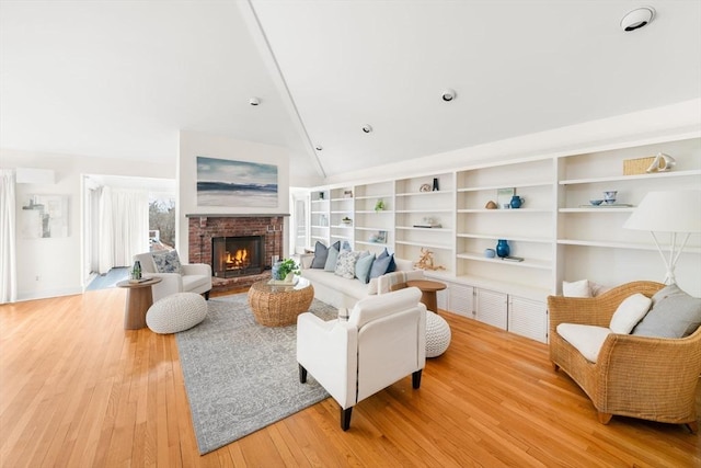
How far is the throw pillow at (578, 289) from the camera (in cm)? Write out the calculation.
Endpoints: (562, 288), (591, 288)
Physical span ≈ 30.4 cm
Span in pixels = 591 - 562 = 29 px
Focal length ≈ 280 px
Depth = focal length × physical span / span in pixels = 280 × 30.4 / 29 = 293.5 cm
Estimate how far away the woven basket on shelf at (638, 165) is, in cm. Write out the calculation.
Endpoints: (622, 165), (654, 161)
Physical span ≈ 31.5 cm
Span in pixels = √((654 - 622)² + (165 - 161)²) = 32 px
Depth = focal length × physical span / span in pixels = 280 × 31.5 / 32 = 275.6 cm
